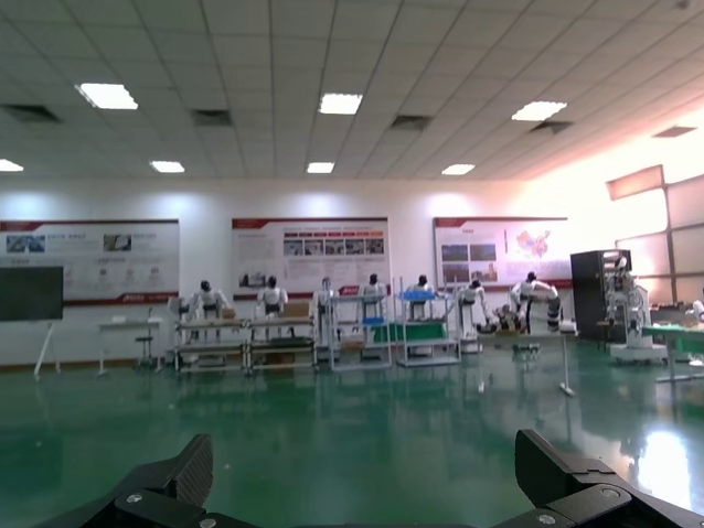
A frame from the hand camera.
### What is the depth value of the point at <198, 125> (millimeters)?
The depth is 6010 mm.

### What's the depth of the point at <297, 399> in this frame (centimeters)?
Depth: 492.7 cm.

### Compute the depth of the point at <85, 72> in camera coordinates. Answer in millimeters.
The depth is 4644 mm.

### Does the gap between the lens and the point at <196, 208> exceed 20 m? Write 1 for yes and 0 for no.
0

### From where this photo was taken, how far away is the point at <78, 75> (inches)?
It's 185.5 in away.

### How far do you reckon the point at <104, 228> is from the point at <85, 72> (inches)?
About 148.2 in.

